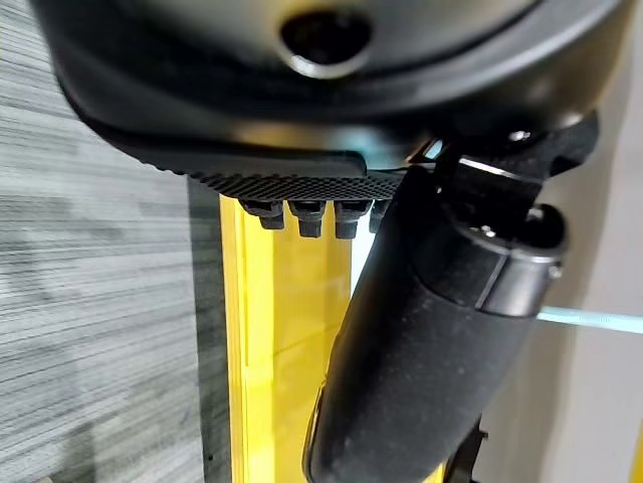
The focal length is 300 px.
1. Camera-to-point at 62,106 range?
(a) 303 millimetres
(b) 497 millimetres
b
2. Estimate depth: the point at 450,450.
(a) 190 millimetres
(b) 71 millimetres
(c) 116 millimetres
b
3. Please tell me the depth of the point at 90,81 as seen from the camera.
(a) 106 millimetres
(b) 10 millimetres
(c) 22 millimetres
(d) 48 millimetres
d
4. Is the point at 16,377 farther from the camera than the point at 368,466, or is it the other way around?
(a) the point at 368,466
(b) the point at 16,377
b
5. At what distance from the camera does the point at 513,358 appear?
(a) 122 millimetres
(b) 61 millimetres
b
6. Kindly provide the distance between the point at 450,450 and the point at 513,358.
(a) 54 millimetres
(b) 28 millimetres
b
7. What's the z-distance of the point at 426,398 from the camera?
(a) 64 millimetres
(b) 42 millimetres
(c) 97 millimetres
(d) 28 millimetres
a
